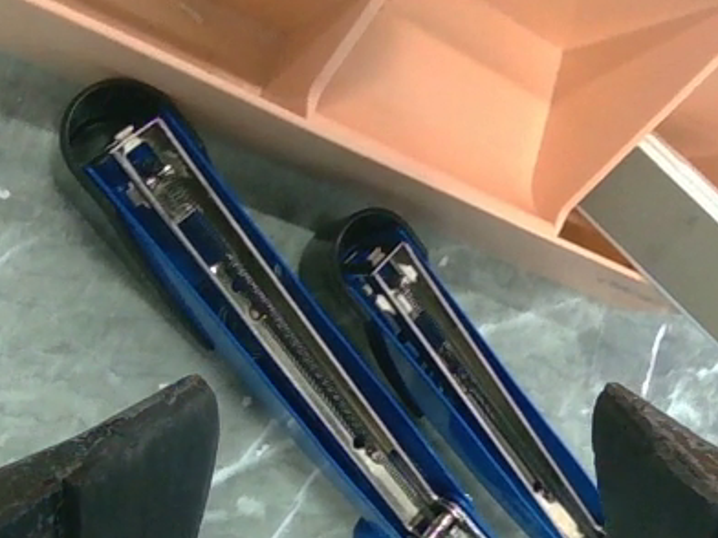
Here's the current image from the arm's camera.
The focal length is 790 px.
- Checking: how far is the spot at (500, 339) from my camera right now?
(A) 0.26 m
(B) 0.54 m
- (A)
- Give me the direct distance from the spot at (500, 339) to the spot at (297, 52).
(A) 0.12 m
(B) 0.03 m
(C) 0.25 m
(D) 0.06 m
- (A)
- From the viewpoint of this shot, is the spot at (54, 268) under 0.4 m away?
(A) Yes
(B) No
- (A)
